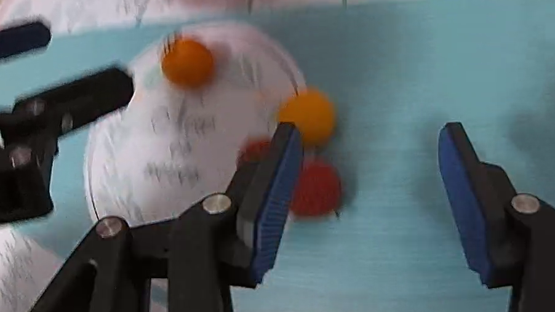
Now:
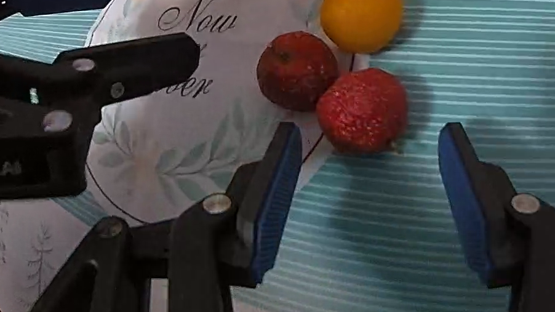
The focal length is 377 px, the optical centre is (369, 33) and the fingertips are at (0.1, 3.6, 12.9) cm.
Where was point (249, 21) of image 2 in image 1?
[224, 124]
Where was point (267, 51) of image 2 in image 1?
[241, 147]
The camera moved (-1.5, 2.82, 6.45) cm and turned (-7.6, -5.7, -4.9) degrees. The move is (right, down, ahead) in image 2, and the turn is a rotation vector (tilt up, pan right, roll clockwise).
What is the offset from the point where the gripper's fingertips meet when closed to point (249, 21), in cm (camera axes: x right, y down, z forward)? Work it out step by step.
Same point in image 1: (224, 124)
Lens distortion: too large to triangulate
Depth ≈ 18.8 cm
Right of the camera ≈ -6.2 cm
Down from the camera ≈ -0.6 cm
From the fingertips = (right, down, depth) − fingertips = (-6.2, -0.6, 18.8) − (0.1, 3.6, 12.9) = (-6.3, -4.2, 5.9) cm
Between the fingers? no
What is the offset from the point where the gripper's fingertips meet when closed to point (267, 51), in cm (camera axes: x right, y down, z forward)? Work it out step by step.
Same point in image 1: (241, 147)
Lens distortion: too large to triangulate
Depth ≈ 14.6 cm
Right of the camera = (x − centre x) × depth / focal length = (267 − 369) × 14.6 / 377 = -4.0 cm
Down from the camera = (y − centre y) × depth / focal length = (51 − 33) × 14.6 / 377 = 0.7 cm
From the fingertips = (right, down, depth) − fingertips = (-4.0, 0.7, 14.6) − (0.1, 3.6, 12.9) = (-4.1, -2.9, 1.7) cm
Between the fingers? no
